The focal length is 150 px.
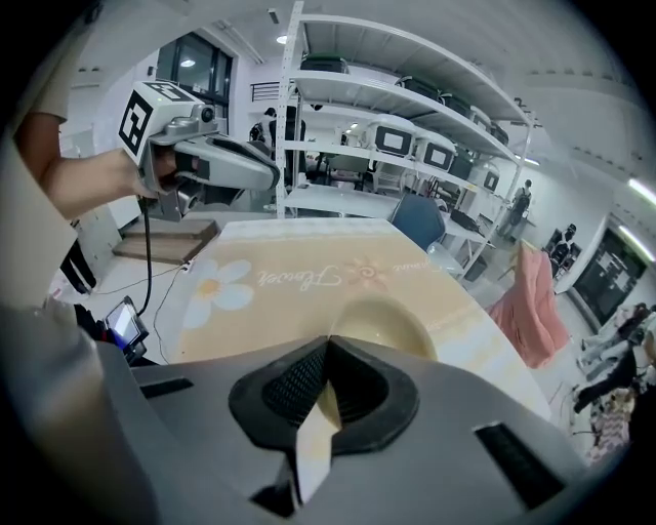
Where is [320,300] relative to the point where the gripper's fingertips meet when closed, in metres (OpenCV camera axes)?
(-0.010, 0.019, 0.163)

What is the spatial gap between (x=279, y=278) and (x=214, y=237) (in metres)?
2.018

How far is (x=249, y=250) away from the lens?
36.0 centimetres

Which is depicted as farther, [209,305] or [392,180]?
[392,180]

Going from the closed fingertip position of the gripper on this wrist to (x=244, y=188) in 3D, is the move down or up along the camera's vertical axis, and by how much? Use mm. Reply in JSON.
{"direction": "up", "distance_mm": 125}

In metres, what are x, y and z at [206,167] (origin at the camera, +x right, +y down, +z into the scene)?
(-0.117, -0.088, 0.110)

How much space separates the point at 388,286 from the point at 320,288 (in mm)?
146

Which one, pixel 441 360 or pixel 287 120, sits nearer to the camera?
pixel 441 360

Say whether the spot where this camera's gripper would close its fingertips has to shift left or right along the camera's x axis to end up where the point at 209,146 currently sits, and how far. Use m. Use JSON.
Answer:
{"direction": "left", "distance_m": 0.108}

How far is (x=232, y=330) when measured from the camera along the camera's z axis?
201 millimetres

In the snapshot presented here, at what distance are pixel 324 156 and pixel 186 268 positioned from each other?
2032 mm

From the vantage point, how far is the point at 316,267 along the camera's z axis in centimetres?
34.1

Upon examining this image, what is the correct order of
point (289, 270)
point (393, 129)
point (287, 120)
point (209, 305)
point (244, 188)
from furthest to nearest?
point (287, 120) → point (393, 129) → point (289, 270) → point (209, 305) → point (244, 188)

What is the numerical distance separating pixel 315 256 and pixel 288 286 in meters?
0.109

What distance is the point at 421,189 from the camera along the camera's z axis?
342.7cm

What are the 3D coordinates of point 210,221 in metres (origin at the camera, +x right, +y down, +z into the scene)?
(-1.481, -0.480, 1.615)

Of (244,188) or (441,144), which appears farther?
(441,144)

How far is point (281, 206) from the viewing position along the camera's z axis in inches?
39.79

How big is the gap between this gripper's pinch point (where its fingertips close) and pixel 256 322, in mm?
162

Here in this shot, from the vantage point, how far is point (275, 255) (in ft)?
1.165

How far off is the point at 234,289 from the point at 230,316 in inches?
2.30

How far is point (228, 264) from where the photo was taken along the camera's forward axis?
0.313 meters

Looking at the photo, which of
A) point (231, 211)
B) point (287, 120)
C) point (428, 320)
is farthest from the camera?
point (231, 211)

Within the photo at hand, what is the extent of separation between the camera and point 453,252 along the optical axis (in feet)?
6.023

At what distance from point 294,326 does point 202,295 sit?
7.32 inches

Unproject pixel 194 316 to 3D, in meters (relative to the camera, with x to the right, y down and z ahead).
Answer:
(-0.227, 0.093, 0.202)

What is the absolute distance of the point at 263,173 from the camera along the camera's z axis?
0.130m
